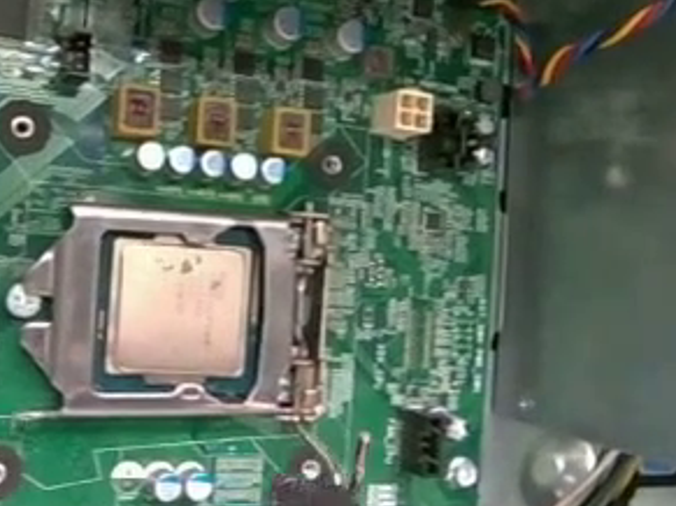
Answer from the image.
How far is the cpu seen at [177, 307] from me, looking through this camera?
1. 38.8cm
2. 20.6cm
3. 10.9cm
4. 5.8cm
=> 2
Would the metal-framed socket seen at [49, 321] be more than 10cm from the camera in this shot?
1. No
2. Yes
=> 2
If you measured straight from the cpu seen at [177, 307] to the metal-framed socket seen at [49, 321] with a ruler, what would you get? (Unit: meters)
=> 0.028m
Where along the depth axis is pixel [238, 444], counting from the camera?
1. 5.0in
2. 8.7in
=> 2
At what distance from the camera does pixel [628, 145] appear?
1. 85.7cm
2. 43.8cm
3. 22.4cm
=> 3
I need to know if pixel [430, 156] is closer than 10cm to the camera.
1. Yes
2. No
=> 2
